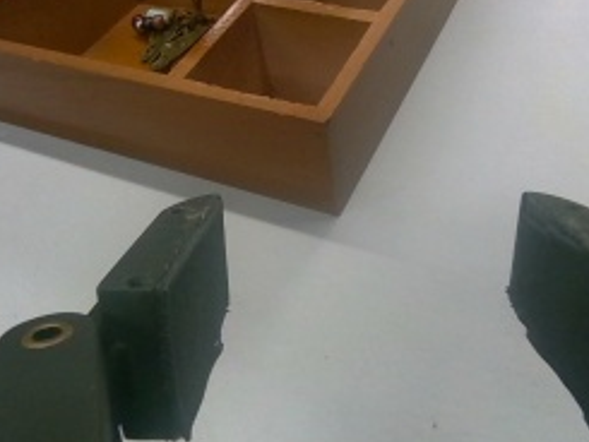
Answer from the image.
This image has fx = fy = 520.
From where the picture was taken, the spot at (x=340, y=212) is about 21.2 centimeters away.
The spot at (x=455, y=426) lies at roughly 15.6 centimeters from the camera.
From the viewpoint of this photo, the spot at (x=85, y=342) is 6.9 centimeters away.
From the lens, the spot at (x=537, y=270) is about 9.1 centimeters away.
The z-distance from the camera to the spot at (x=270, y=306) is 19.3 centimeters.
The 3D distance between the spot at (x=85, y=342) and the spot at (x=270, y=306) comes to 12.6 centimeters.
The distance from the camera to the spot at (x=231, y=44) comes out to 22.2 centimeters.
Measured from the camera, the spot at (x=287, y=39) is 23.2 centimeters away.
